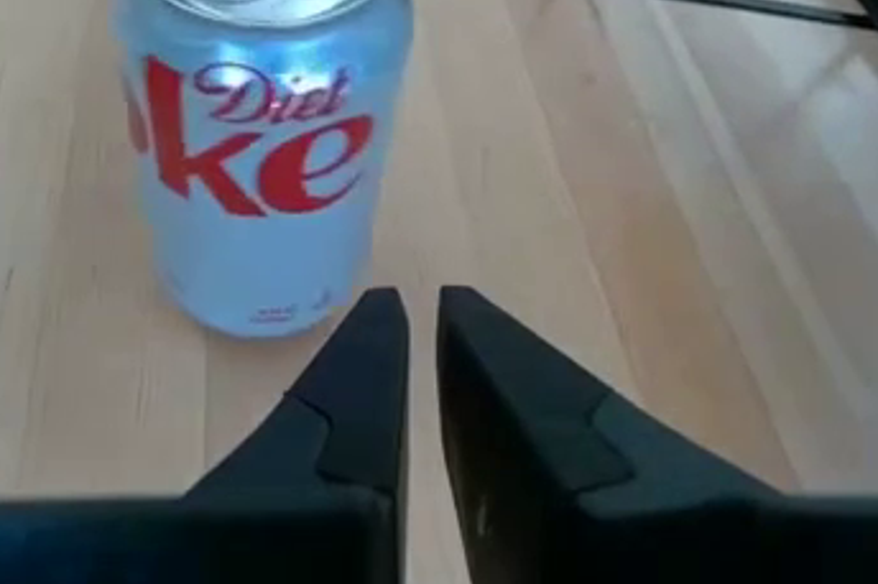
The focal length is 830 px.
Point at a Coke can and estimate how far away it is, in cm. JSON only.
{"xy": [266, 24], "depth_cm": 15.7}
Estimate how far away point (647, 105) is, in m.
0.374
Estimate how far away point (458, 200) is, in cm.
30.7
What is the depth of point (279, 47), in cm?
15.8
